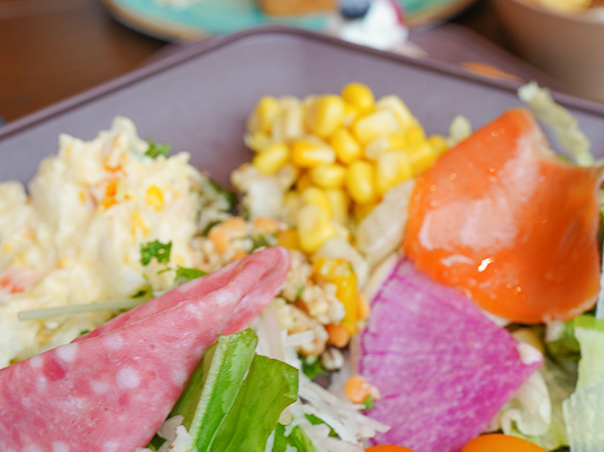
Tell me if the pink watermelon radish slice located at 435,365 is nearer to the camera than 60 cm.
Yep.

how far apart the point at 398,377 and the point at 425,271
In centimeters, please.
2.9

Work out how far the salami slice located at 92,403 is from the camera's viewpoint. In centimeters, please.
21.4

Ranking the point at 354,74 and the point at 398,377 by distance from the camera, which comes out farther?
point at 354,74

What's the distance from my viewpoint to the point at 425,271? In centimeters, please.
26.6

